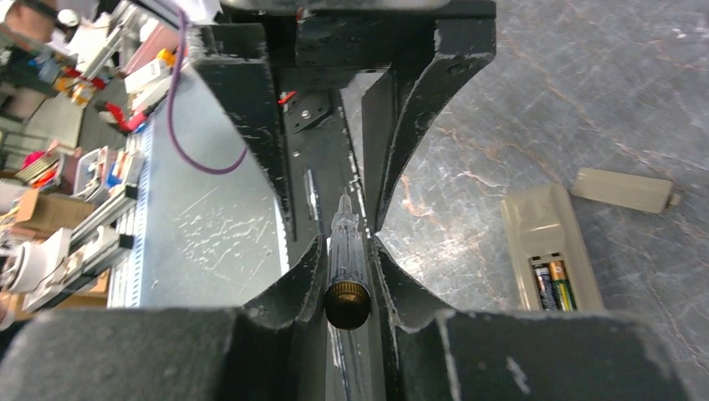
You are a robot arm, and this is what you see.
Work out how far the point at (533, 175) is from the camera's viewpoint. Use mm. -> Estimated at 297 mm.
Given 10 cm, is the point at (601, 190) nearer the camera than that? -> No
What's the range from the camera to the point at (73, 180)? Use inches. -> I'd say 118.9 in.
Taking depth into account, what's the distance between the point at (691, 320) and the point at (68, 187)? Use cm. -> It comes to 377.9 cm.
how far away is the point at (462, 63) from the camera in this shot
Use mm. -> About 115 mm from the camera.
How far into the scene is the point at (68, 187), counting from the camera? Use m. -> 2.983 m, roughly.
